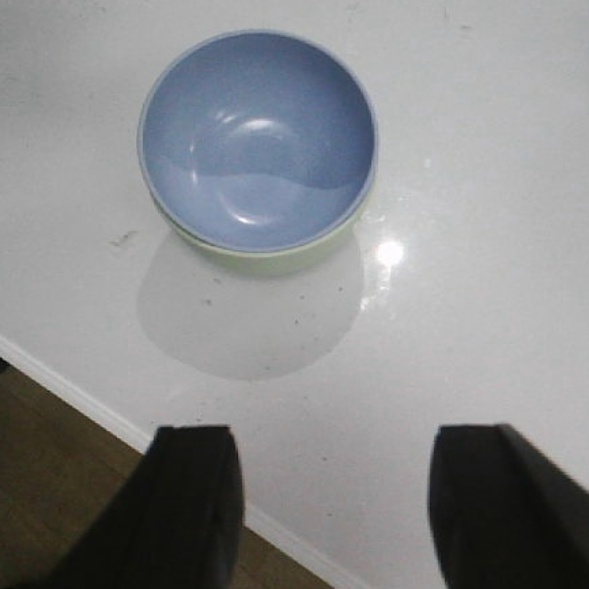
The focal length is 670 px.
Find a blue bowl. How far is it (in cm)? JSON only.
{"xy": [259, 124], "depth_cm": 43.0}
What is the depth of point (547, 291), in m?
0.418
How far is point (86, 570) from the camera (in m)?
0.081
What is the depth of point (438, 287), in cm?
41.9
